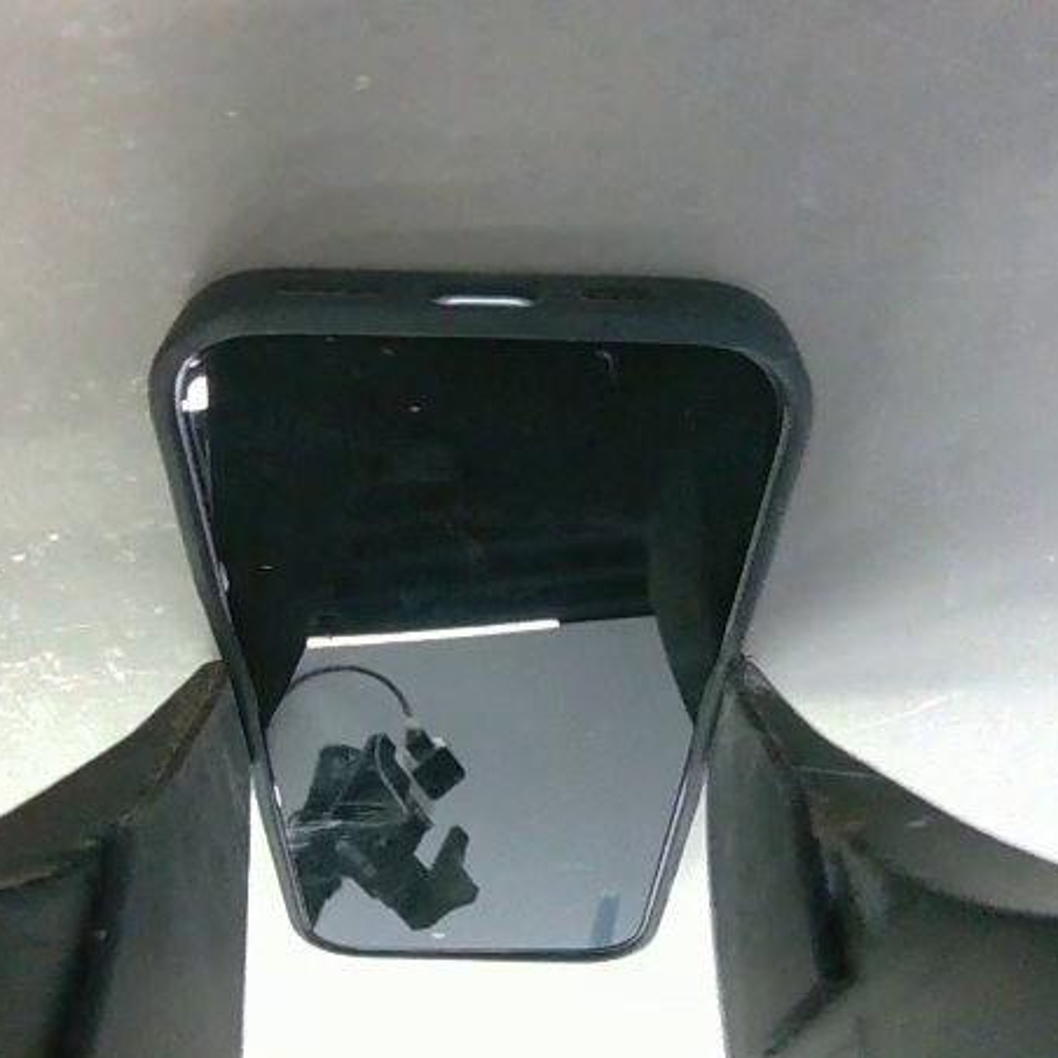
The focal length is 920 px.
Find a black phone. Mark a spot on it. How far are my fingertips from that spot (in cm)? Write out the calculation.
Where the fingertips would meet: pixel (490, 681), depth: about 14.9 cm
Black phone: pixel (473, 469), depth: about 11.0 cm
Forward = object depth - fingertip depth = 11.0 - 14.9 = -3.9 cm
Right of the fingertips: about -0.2 cm
Down from the fingertips: about -3.0 cm
Total distance = sqrt(forward^2 + right^2 + down^2) = sqrt((-3.9)^2 + (-0.2)^2 + (-3.0)^2) = 4.9 cm
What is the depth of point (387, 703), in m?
0.139
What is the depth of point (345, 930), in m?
0.186
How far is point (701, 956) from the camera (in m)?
0.099
